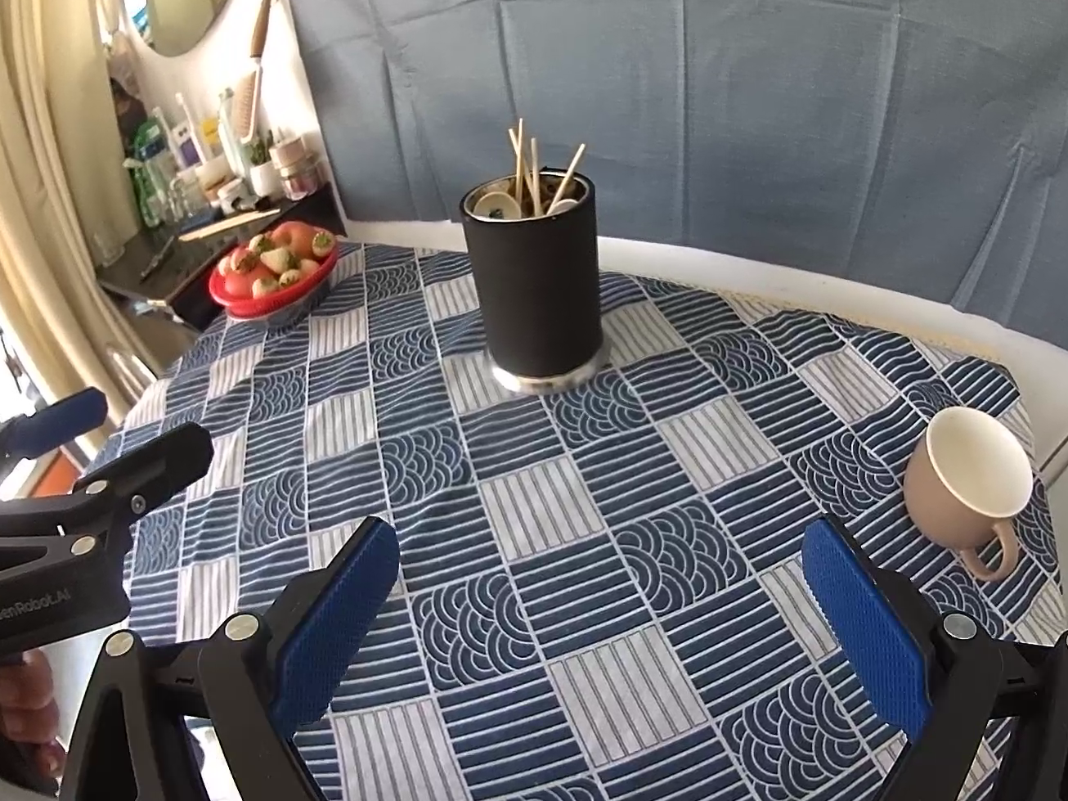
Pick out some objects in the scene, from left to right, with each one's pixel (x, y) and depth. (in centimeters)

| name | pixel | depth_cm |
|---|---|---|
| strawberry | [243, 261] | 47.6 |
| red bowl | [244, 308] | 47.7 |
| small potted plant | [266, 183] | 68.2 |
| strawberry | [279, 260] | 49.8 |
| black cylindrical container | [537, 283] | 37.3 |
| beige mug | [967, 479] | 30.4 |

